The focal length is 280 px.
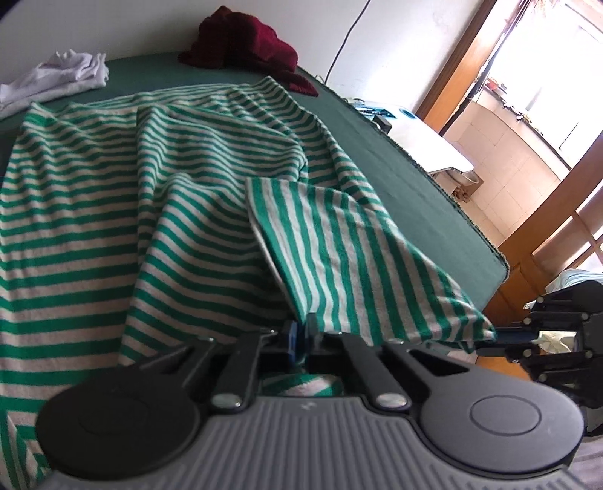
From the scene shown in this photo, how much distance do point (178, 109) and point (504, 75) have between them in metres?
2.15

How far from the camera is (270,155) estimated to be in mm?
308

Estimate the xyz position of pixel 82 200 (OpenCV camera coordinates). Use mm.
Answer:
(-215, -53, 198)

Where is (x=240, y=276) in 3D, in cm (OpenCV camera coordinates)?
(-5.0, 1.4, 19.8)

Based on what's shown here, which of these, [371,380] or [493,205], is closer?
[371,380]

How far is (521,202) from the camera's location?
6.362 feet

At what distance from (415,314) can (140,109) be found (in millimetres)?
367

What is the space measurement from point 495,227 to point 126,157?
107.90 inches

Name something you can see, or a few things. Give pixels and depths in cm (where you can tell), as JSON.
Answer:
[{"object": "dark red garment", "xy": [245, 42], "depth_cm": 45.4}, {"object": "green table cover", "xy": [426, 196], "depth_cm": 40.8}, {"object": "crumpled white garment", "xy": [64, 75]}, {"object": "green-and-white striped shirt", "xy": [113, 210], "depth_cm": 20.5}]

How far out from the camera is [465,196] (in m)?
2.31

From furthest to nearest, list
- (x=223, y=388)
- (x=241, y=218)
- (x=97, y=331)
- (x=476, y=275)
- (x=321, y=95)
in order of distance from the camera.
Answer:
(x=321, y=95)
(x=476, y=275)
(x=241, y=218)
(x=97, y=331)
(x=223, y=388)

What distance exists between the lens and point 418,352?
86 millimetres

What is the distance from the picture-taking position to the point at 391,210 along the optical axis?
0.34 meters

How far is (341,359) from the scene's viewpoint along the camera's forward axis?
9.5 centimetres

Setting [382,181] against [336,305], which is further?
[382,181]

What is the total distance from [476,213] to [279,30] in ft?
7.82

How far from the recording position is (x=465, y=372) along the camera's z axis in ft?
0.23

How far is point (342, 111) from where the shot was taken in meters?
0.50
